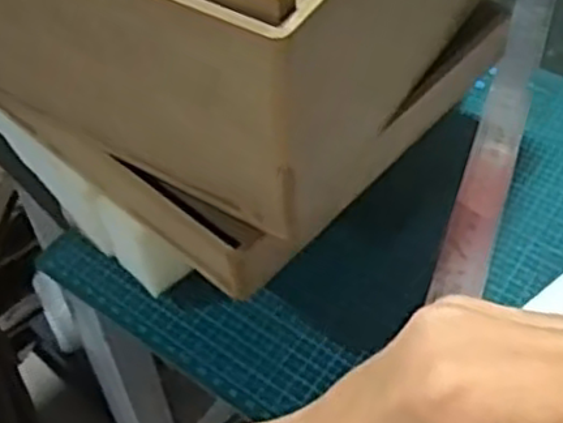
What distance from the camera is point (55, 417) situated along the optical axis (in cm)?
126.6

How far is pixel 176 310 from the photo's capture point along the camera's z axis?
44.2cm

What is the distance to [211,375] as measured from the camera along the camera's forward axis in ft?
1.424

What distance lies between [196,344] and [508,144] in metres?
0.222

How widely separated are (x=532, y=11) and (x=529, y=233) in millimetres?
202

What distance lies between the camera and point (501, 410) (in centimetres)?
18.7

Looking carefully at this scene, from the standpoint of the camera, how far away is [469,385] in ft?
0.624

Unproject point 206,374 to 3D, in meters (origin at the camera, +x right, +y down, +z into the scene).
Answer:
(-0.037, 0.079, 0.434)

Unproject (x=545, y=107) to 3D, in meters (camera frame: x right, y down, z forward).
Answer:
(0.169, -0.067, 0.528)

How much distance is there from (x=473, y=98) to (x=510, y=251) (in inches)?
4.64

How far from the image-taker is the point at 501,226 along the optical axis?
1.550ft

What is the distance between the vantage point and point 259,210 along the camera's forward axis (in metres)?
0.332

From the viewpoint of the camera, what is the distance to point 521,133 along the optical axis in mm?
514

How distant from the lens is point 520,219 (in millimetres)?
473

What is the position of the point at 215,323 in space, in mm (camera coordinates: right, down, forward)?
(-34, 56, 443)
